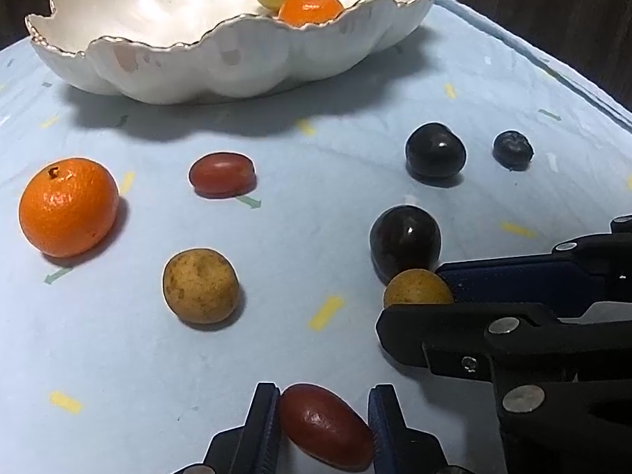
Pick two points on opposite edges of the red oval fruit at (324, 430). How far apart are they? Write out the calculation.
Physical span ≈ 1.9 cm
Opposite edges: (305, 454), (347, 403)
Apparent span = √((347 - 305)² + (454 - 403)²) = 66 px
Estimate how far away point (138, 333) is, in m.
0.144
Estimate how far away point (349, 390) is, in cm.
13.3
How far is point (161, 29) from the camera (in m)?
0.288
